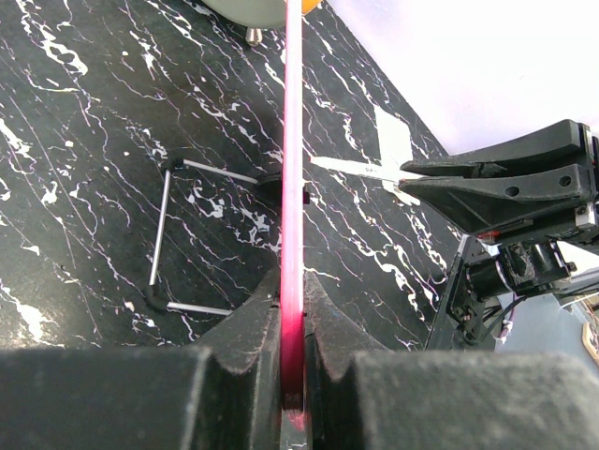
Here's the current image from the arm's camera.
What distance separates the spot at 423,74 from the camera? 785 millimetres
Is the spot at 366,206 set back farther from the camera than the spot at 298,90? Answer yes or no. Yes
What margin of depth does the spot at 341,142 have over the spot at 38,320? 317 millimetres
